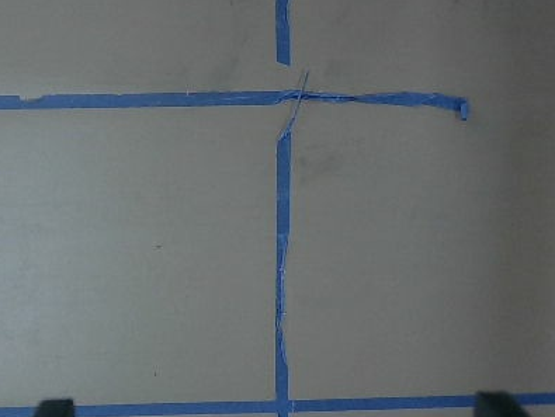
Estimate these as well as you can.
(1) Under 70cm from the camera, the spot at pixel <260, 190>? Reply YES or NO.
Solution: YES
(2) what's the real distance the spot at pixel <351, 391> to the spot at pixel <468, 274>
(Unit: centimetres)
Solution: approximately 13.0cm
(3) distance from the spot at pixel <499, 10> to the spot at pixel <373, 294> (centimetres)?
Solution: approximately 23.2cm
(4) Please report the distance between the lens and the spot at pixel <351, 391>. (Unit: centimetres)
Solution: approximately 53.4cm
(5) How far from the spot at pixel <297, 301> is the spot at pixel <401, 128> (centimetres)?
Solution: approximately 15.4cm
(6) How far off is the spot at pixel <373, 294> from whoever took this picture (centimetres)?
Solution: approximately 52.0cm
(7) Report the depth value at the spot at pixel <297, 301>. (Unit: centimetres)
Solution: approximately 51.5cm
